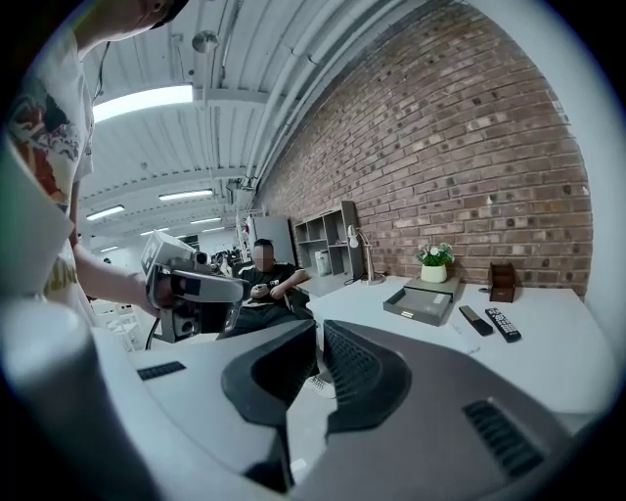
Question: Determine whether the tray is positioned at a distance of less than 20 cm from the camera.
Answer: no

